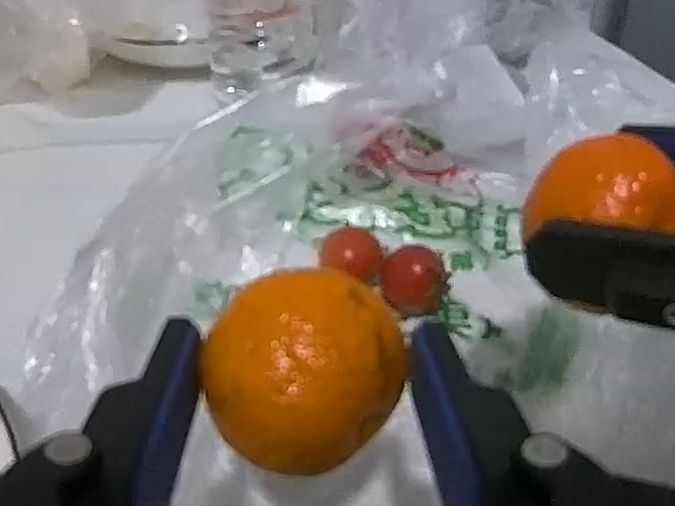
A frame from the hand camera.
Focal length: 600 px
Input: A tight bounding box around the orange at <303, 358> must grow to also include the red tomato at <412, 274>. Which side edge has to be pushed outward, the left or right one?
Output: Right
Input: If the wrist rolled 180 degrees so the camera is upside down, would the red tomato at <412, 274> show up to the right or left of the orange at <303, 358>?
Output: Left
